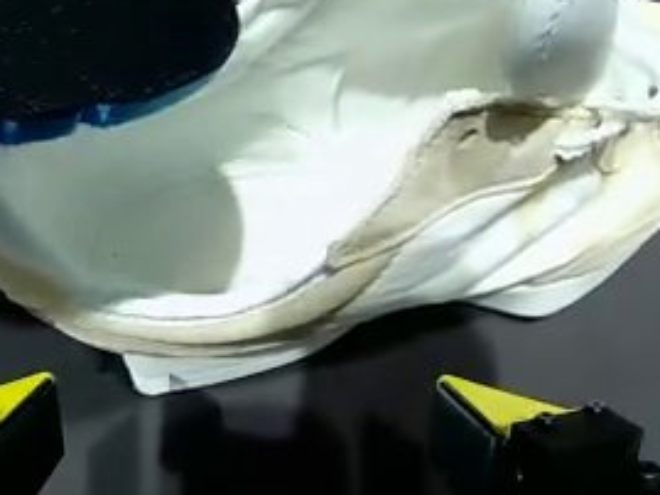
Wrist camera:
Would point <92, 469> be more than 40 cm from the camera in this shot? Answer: no
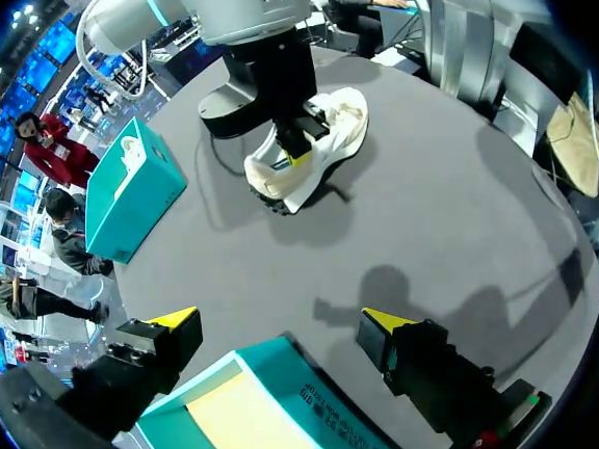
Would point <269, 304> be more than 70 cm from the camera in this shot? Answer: no
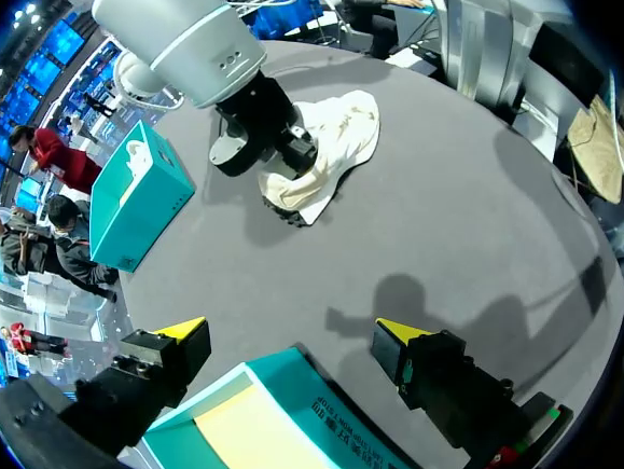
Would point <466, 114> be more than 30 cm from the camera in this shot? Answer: yes
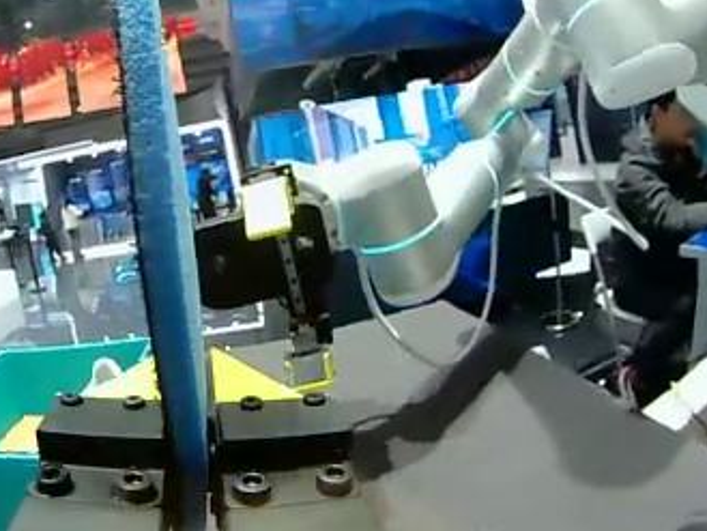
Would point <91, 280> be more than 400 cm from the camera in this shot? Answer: yes
